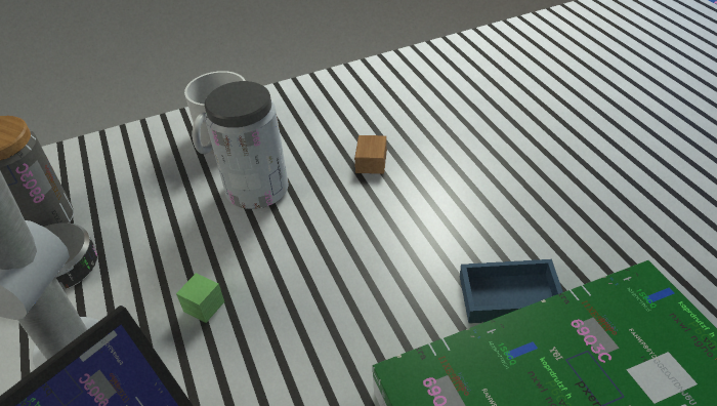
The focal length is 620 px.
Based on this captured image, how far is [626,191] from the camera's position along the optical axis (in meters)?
0.770

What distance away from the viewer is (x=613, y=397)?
519 mm

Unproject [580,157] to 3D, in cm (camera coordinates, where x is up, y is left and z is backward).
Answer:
(6.0, -29.4, -82.1)

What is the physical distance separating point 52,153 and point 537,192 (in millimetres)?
676

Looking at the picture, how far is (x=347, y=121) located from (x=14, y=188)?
1.444 ft

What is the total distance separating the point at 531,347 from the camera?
0.558 m

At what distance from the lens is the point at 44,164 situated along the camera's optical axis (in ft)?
2.355

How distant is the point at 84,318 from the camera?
0.625 meters

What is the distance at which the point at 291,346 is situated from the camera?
63.0cm

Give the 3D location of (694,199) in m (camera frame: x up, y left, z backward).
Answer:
(0.004, -0.409, -0.754)

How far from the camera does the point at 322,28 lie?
2.719 m

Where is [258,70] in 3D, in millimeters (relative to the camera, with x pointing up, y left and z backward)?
(534, 403, -2494)

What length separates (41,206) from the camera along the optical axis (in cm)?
72.6

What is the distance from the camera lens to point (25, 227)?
491 millimetres

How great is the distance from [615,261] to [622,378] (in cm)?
18.9
